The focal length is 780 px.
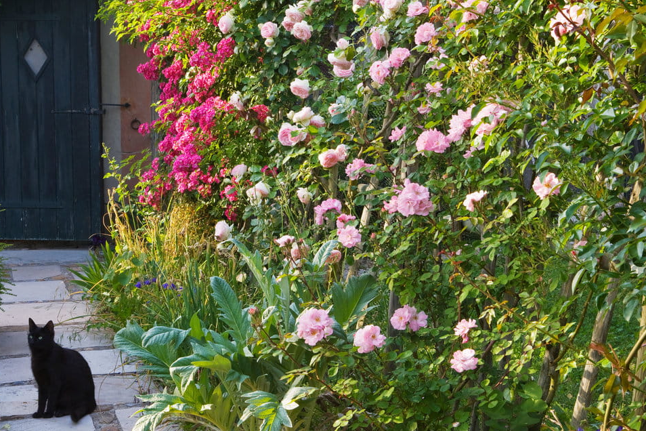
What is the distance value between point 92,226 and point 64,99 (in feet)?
3.70

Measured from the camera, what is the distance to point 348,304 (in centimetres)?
260

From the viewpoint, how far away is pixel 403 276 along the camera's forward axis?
2.51 meters

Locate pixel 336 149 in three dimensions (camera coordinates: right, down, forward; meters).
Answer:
(0.05, -0.24, 2.80)

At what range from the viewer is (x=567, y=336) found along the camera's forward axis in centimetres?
205

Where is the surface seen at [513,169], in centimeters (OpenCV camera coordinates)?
(55, -13, 227)

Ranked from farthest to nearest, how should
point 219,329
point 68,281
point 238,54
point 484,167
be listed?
point 68,281 → point 238,54 → point 219,329 → point 484,167

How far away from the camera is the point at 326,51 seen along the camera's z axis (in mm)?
3907

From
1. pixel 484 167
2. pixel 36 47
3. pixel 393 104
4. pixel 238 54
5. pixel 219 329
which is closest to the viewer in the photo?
pixel 484 167

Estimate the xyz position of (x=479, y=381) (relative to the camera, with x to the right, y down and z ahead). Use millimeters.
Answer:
(512, 543, 2587)

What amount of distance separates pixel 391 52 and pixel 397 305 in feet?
2.91

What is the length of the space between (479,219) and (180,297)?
2.13 metres

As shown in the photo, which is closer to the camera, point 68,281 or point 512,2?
point 512,2

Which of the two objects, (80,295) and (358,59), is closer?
(358,59)

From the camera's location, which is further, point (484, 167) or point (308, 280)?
point (308, 280)

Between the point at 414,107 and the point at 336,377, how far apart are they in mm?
931

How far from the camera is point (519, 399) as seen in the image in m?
2.51

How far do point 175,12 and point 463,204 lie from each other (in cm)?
308

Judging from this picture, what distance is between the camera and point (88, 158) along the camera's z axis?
677 centimetres

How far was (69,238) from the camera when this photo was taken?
681 cm

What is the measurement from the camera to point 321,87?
3496 millimetres

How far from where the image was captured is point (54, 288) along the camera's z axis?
5285mm

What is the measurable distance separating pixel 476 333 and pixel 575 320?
11.0 inches
